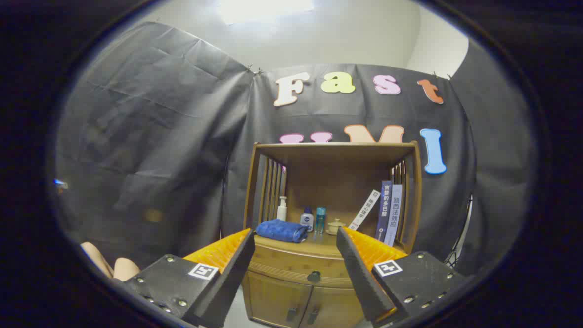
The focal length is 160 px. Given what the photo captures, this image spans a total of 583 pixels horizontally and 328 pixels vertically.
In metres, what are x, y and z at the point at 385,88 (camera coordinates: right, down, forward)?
(0.675, -0.639, 0.909)

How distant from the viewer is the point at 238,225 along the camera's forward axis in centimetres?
83.0

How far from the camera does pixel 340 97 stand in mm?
987

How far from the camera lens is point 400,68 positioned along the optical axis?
93.1 cm

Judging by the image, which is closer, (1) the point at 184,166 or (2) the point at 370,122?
(1) the point at 184,166

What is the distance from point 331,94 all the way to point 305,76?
1.199 ft

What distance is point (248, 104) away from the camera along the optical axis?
1151 millimetres

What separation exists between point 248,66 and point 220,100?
2.657 ft

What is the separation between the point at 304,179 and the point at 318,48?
1427mm

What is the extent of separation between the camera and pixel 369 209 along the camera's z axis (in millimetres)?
530

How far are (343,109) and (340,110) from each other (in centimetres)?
1.8

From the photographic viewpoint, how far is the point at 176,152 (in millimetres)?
639

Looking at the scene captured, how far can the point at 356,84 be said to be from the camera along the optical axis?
3.268 ft

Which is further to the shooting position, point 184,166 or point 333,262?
point 184,166

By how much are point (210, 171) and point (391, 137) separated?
1046 mm

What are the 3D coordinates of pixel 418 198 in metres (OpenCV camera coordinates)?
(0.353, 0.107, 0.341)

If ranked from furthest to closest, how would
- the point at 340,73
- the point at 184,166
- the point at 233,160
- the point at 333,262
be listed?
the point at 340,73 > the point at 233,160 > the point at 184,166 > the point at 333,262

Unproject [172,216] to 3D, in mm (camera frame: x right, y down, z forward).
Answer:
(-572, 281, 582)

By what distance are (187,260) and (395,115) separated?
111.9cm

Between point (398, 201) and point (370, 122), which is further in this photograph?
point (370, 122)

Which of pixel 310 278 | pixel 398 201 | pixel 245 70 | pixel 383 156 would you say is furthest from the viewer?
pixel 245 70

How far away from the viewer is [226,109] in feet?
3.222

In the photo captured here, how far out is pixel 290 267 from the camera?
394mm
